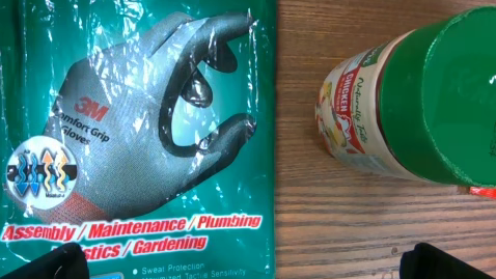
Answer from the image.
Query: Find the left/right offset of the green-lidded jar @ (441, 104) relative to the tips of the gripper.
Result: 6.7cm right
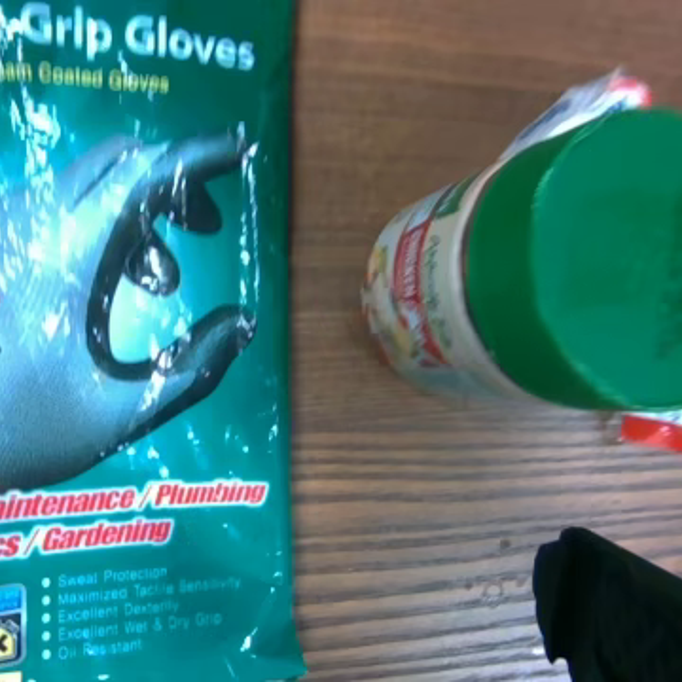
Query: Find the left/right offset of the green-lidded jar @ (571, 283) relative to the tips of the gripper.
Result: 6.5cm right
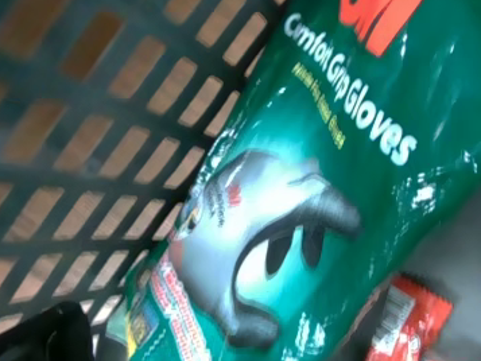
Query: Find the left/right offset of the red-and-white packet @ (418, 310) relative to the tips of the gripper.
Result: 6.2cm right
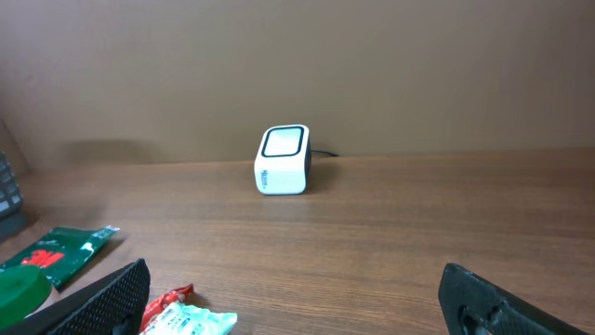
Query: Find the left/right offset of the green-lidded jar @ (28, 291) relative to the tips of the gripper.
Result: 24.9cm left
